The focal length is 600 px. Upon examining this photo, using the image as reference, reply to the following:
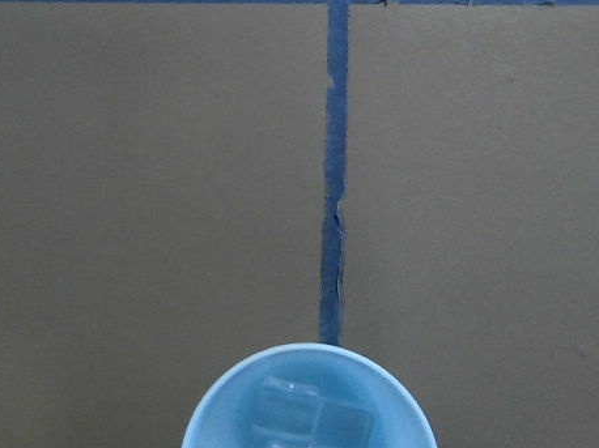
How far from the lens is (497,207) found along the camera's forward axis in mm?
274

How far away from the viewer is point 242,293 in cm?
26.8

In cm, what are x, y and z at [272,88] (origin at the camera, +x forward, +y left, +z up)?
(28.3, 1.3, 6.4)

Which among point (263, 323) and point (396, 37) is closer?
point (263, 323)

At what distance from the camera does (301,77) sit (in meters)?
0.284

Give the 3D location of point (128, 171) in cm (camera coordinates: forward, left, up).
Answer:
(27.7, 7.9, 2.4)

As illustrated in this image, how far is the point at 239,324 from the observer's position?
0.873 feet

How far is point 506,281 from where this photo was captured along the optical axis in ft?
0.883

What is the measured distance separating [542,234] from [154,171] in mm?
176

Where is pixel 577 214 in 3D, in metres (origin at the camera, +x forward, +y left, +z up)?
(0.274, -0.122, 0.004)

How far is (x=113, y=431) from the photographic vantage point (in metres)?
0.259

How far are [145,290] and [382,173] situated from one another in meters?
0.119

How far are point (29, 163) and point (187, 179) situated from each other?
0.076m

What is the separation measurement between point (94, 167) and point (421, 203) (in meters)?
0.151

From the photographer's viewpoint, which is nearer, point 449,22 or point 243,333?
point 243,333

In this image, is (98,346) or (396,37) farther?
(396,37)

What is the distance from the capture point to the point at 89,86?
283 millimetres

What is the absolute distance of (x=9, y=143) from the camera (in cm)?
27.9

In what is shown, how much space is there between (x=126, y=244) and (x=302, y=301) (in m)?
0.084

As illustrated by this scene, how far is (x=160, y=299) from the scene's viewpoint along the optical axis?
0.878ft

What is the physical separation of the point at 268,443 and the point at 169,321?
67mm
